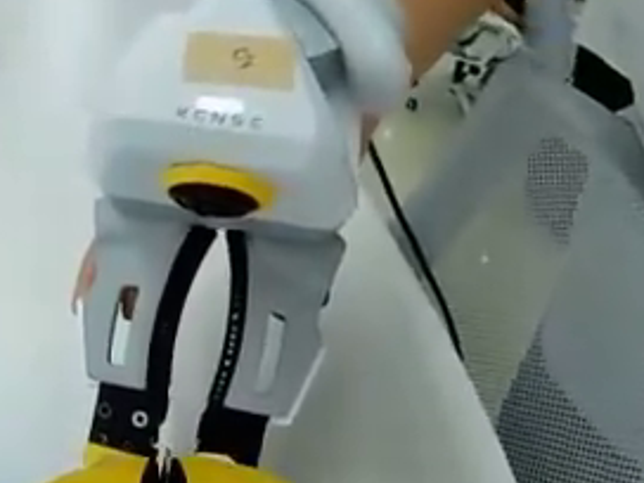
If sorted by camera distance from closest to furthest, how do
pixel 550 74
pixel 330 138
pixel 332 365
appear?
pixel 330 138, pixel 332 365, pixel 550 74

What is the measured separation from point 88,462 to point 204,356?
123 mm

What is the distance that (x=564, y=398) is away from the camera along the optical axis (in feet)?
0.905

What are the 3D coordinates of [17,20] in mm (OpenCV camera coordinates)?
(-485, -383, 661)

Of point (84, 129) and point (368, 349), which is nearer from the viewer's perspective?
point (368, 349)

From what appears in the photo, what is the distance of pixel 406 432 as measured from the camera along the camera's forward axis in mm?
254

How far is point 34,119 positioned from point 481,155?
0.407 metres

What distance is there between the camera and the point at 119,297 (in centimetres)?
15.6

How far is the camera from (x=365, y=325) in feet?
1.004

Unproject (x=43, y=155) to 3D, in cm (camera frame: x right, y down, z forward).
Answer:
(-23.6, -7.6, 37.5)

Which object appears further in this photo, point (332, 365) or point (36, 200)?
point (36, 200)

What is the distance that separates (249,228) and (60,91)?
0.436 metres

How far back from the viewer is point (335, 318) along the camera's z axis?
0.306m

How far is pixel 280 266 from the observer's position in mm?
165

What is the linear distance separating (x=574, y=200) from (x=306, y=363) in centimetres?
22.4

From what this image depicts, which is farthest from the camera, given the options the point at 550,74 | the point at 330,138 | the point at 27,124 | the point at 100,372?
the point at 27,124

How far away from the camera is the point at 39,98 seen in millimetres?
455

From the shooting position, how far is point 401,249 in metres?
0.372

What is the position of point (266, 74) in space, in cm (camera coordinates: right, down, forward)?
(-1.1, -3.8, 10.8)

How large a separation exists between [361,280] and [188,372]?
0.442 feet

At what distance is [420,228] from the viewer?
0.375m

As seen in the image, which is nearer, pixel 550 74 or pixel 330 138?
pixel 330 138
